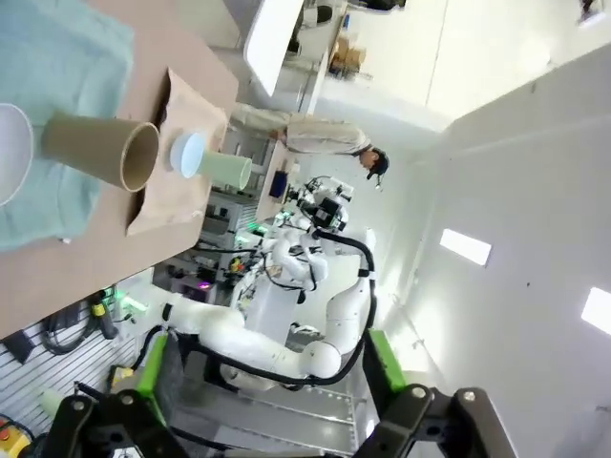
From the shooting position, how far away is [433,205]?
385.2cm

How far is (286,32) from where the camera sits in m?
1.443

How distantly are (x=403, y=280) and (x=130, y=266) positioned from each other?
3789mm

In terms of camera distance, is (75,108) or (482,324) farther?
(482,324)

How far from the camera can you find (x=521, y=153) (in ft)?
7.310

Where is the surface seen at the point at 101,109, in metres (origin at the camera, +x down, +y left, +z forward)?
(-0.208, 0.321, 0.478)

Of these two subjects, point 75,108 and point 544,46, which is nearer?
point 75,108

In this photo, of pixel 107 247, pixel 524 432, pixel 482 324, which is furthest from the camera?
pixel 482 324

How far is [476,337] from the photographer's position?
2199mm

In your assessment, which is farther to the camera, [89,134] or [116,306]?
[116,306]

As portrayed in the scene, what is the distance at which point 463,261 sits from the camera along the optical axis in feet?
9.127

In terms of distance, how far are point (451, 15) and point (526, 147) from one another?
2785 mm

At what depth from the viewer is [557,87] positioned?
5.944ft

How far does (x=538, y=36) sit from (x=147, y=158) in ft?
17.659

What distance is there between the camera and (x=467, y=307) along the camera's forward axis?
8.128ft

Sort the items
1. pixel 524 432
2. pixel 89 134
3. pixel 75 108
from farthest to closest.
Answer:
pixel 524 432 → pixel 75 108 → pixel 89 134

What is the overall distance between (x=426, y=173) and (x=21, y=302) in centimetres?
462.1

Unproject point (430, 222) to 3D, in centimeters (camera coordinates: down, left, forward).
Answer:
(-15.7, -152.6, 381.2)

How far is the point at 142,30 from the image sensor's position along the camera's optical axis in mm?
506

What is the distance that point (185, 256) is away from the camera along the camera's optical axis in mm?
2668

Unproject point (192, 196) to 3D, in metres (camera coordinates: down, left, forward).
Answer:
(-0.120, 0.314, 0.994)

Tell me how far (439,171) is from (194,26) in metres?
3.171

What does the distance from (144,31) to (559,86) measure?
2.571 metres
